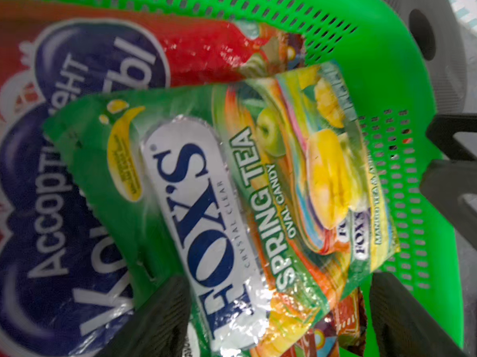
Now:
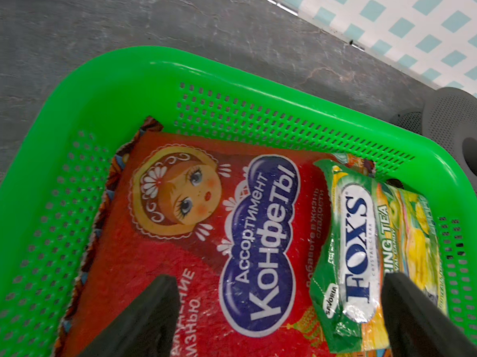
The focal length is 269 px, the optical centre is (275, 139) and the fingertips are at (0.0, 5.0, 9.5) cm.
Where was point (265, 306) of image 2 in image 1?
[117, 299]
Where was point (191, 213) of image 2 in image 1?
out of view
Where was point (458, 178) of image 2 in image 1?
[407, 48]
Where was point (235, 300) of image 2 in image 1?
[33, 315]
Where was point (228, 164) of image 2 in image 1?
out of view
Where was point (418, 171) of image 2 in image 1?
[356, 45]
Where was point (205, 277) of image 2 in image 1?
out of view
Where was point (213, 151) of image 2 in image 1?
out of view
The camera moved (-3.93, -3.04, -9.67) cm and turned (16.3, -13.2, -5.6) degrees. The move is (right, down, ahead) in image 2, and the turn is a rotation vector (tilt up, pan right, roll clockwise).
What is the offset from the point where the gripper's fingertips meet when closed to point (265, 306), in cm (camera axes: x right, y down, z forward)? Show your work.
In image 1: (117, 299)
Lens distortion: small
Corrected for the turn = (117, 299) rotated by (-16.3, 13.2, 5.6) degrees = (147, 380)
Parallax in x = 147 − 265 = -118 px
Pixels from centre = 147 − 275 = -128 px
Depth = (focal length × move right − pixels from centre × move ahead) / parallax = (269 × (-3.93) − (-128) × (-9.67)) / (-118) = (-1057.17 − 1237.76) / (-118) = -2294.93 / (-118) = 19.4 cm
Right of the camera ≈ -0.7 cm
Down from the camera ≈ 11.3 cm
From the fingertips = (right, down, depth) − fingertips = (-0.7, 11.3, 19.4) − (0.0, 5.0, 9.5) = (-0.7, 6.3, 9.9) cm
Is that point where the fingertips would close? no
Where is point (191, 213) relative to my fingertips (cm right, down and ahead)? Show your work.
In image 1: out of view, so can't triangulate
Depth by eye ≈ 19.9 cm
Right of the camera ≈ -6.3 cm
Down from the camera ≈ 5.1 cm
From the fingertips = (right, down, depth) − fingertips = (-6.3, 5.1, 19.9) − (0.0, 5.0, 9.5) = (-6.3, 0.1, 10.4) cm
Is that point where the fingertips would close? no
